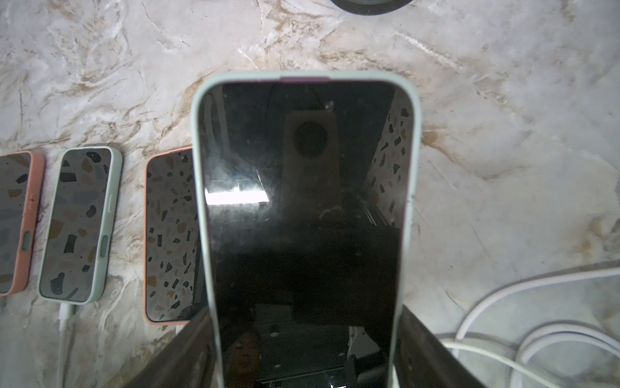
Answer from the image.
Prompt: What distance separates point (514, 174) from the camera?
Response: 165 mm

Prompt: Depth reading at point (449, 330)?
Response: 158 mm

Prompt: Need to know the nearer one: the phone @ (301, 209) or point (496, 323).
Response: the phone @ (301, 209)

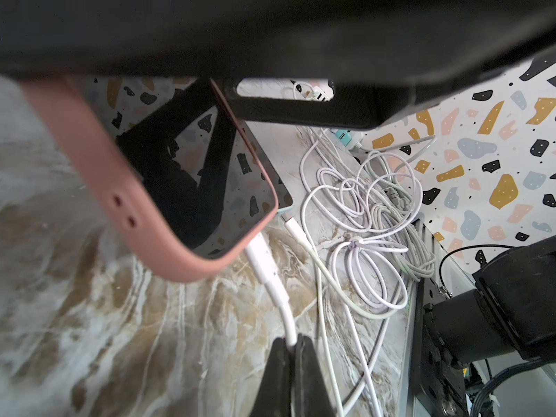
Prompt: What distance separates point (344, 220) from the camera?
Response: 301 mm

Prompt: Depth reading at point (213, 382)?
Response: 119 mm

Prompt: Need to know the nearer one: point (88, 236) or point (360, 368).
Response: point (88, 236)

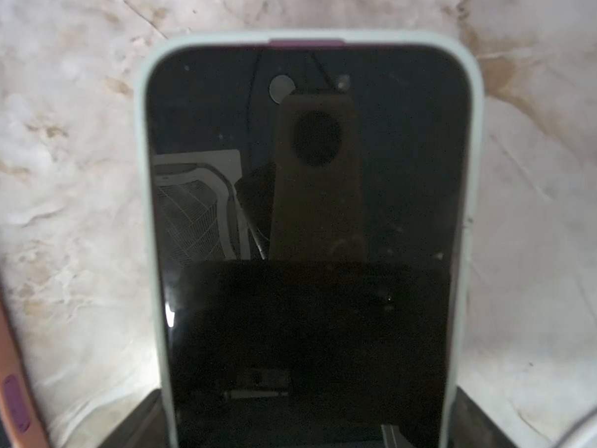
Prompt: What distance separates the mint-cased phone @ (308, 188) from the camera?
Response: 76 mm

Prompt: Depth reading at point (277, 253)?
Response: 80 mm

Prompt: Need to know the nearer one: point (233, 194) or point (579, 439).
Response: point (233, 194)

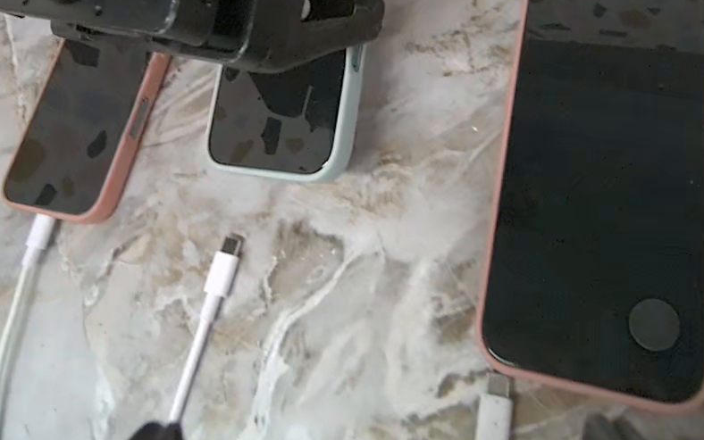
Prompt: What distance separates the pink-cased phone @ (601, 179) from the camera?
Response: 206 mm

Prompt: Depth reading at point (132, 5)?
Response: 153 mm

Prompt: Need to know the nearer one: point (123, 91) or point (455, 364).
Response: point (455, 364)

